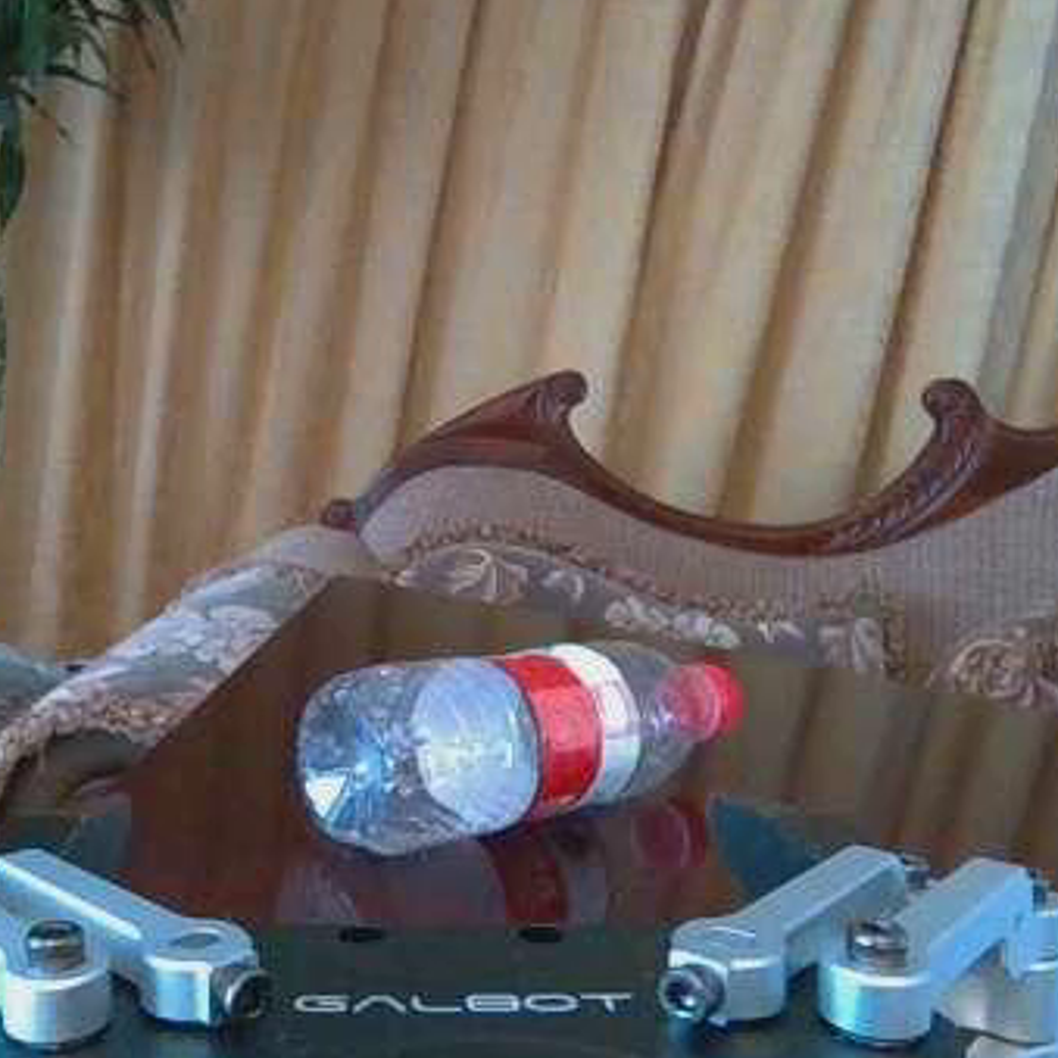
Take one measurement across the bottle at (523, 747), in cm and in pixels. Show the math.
Real size ≈ 5.8 cm
Edge pixels: (502, 655), (539, 816)
Apparent size = √((539 − 502)² + (816 − 655)²) = 165 px
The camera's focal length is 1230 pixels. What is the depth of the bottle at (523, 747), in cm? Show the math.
Distance = focal length × real size / apparent size = 1230 × 5.8 / 165 = 43.2 cm
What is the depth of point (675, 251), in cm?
234.1
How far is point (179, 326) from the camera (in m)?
2.47
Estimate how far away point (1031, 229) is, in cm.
218.9
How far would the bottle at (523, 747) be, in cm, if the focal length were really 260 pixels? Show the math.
Distance = focal length × real size / apparent size = 260 × 5.8 / 165 = 9.1 cm
